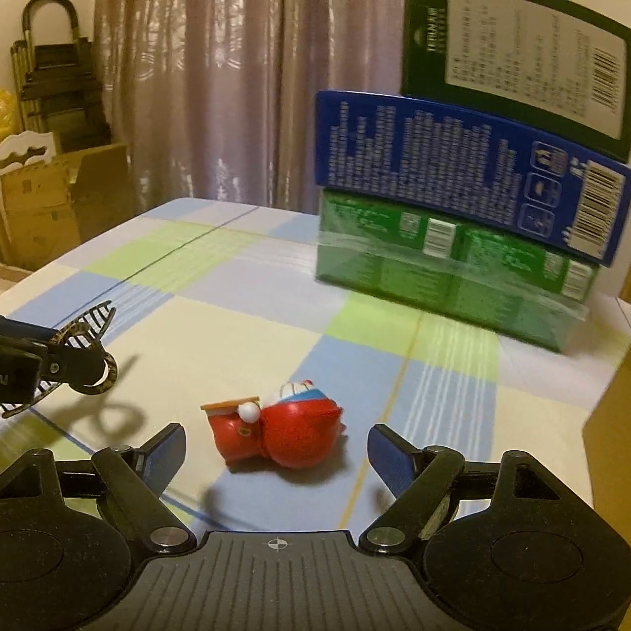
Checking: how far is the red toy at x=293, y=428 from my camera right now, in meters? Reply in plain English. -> The range from the camera to the red toy at x=293, y=428 is 0.172 m.
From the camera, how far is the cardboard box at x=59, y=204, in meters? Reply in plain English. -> In this image, the depth of the cardboard box at x=59, y=204 is roughly 0.882 m.
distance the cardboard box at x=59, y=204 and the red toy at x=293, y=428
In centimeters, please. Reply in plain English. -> In the real scene, the cardboard box at x=59, y=204 and the red toy at x=293, y=428 are separated by 104.9 cm, point to point.
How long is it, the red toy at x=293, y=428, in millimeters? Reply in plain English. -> The true length of the red toy at x=293, y=428, not its pixel size, is 66 mm.
